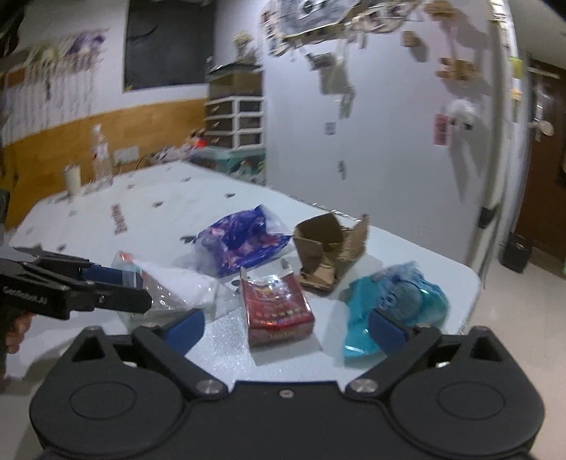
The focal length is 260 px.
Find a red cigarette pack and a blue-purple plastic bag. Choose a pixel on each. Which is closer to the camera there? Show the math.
Red cigarette pack: at (276, 308), depth: about 21.6 cm
Blue-purple plastic bag: at (244, 241), depth: about 33.0 cm
Compare the depths: 21.6 < 33.0
Closer to the camera: red cigarette pack
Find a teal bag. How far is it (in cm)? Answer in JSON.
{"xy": [393, 304], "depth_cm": 19.2}
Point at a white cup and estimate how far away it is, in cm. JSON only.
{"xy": [72, 179], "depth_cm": 66.2}
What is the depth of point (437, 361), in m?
0.075
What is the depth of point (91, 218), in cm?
48.7
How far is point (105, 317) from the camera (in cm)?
22.3
